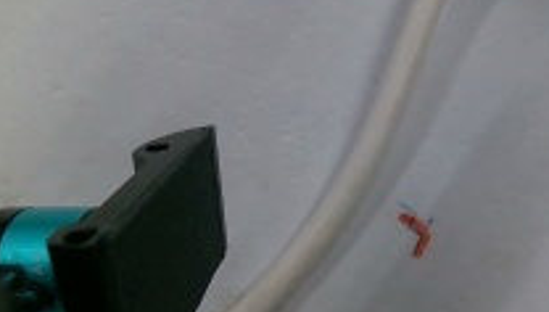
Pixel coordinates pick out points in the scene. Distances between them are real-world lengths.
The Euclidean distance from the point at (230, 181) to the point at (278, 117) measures 19 millimetres.
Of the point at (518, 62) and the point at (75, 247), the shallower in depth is the point at (75, 247).
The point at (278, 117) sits 143 millimetres from the camera.
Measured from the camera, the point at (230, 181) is 143 millimetres away.
